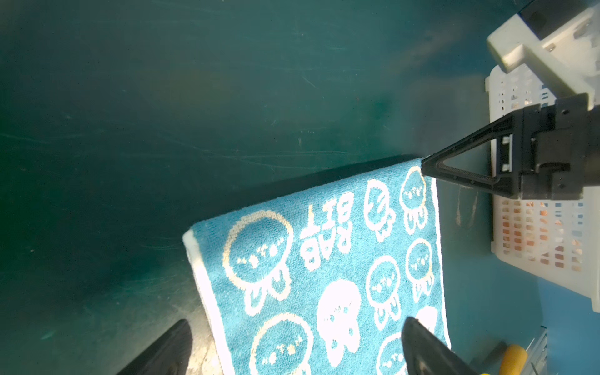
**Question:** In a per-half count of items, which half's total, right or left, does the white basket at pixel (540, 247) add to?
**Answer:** right

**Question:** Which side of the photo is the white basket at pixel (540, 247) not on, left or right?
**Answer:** left

